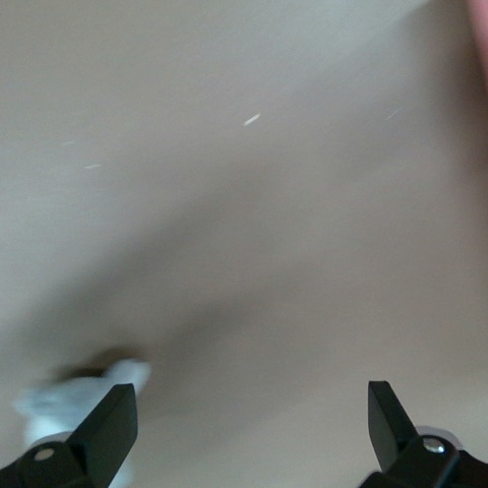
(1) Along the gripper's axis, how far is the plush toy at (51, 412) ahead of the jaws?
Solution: 213mm
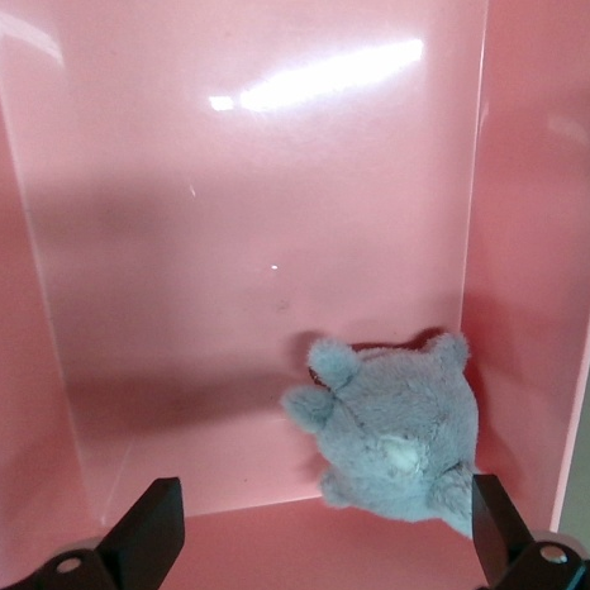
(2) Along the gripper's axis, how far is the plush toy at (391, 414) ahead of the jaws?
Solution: 71mm
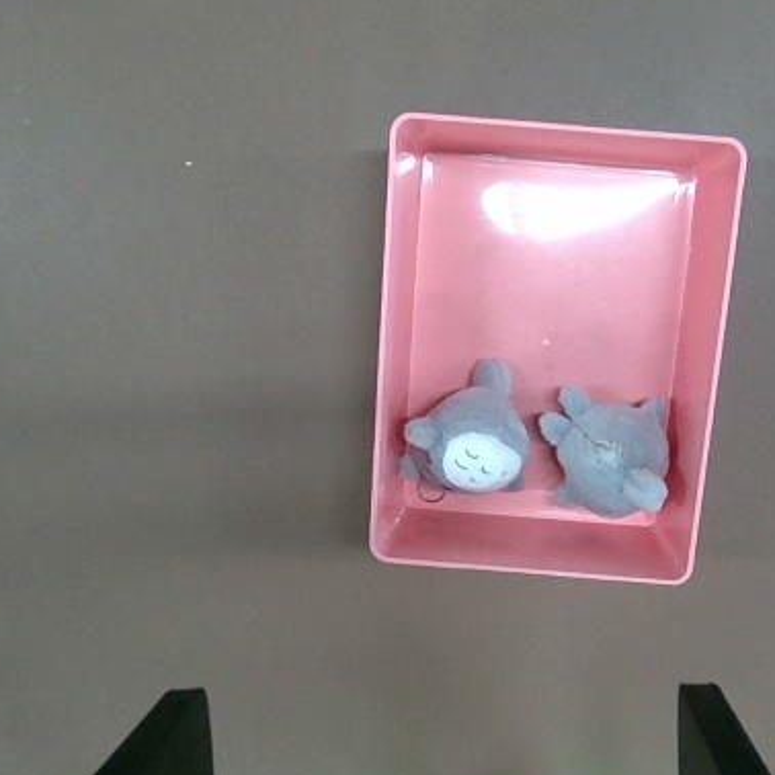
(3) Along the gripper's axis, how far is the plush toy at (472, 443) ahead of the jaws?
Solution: 439mm
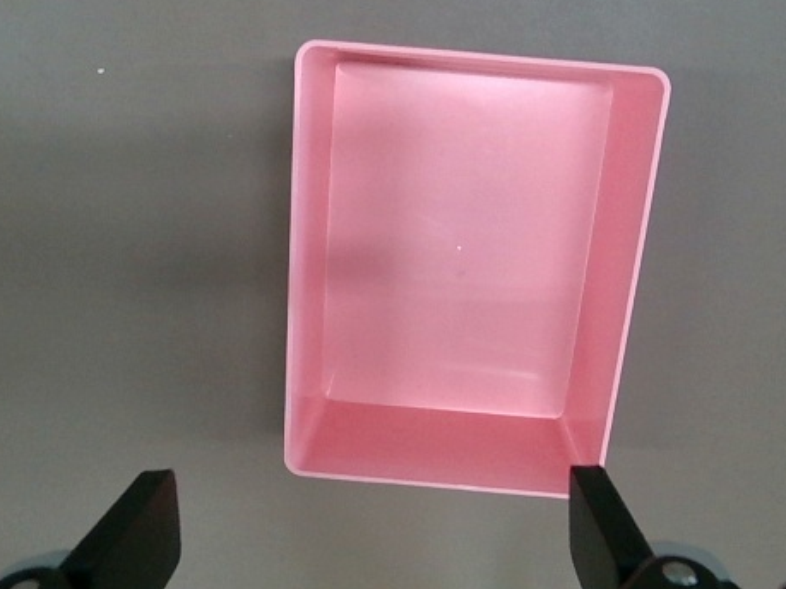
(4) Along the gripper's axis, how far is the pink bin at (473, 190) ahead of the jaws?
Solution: 385mm
